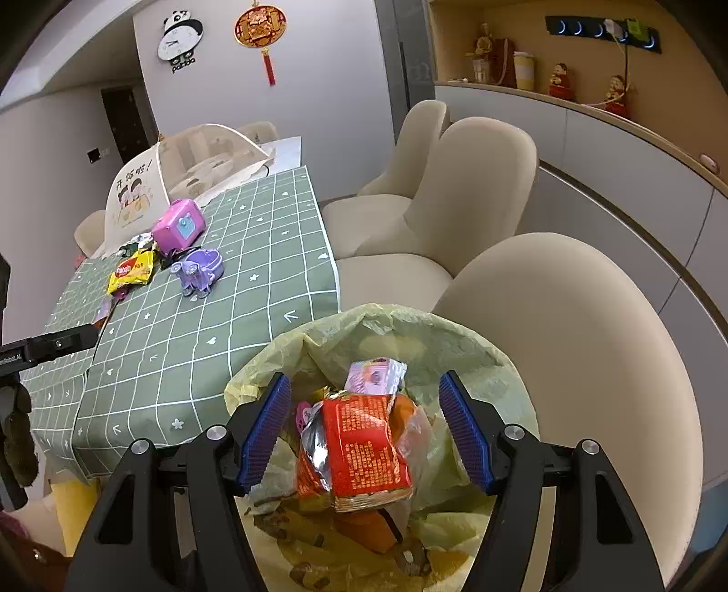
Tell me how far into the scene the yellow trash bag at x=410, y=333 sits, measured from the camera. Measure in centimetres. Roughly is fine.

24 cm.

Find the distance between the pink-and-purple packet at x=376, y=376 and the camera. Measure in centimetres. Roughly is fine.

21 cm.

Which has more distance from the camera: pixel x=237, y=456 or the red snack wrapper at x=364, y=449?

The red snack wrapper at x=364, y=449.

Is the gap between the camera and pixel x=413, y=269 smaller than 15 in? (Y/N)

N.

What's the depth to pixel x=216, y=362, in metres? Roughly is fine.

0.26 m.

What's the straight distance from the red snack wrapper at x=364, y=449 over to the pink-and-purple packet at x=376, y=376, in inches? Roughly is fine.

3 in.

